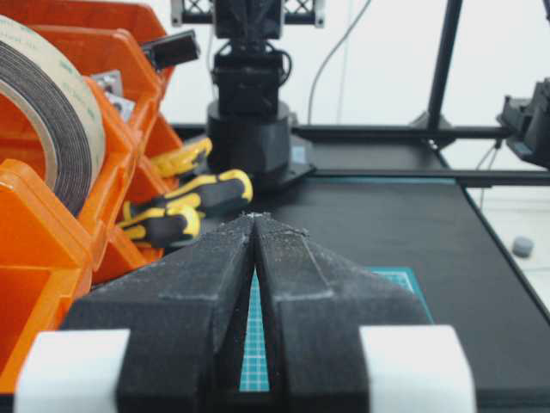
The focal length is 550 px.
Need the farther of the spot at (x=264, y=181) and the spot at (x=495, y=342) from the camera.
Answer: the spot at (x=264, y=181)
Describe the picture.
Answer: A black gripper with white pads reaches over a dark worktable with a teal gridded mat, orange bins holding tape and tools on the left, and a black robot arm base behind.
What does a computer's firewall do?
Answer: It filters network traffic to block unwanted connections.
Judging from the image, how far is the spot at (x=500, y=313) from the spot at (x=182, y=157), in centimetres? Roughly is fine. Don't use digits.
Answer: thirty-five centimetres
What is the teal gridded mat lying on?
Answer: The black tabletop
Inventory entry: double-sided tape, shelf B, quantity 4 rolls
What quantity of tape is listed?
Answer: 4 rolls
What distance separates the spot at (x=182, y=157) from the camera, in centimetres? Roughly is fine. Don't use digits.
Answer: forty-six centimetres
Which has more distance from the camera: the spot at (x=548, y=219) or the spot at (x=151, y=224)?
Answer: the spot at (x=548, y=219)
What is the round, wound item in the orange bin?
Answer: A roll of tape
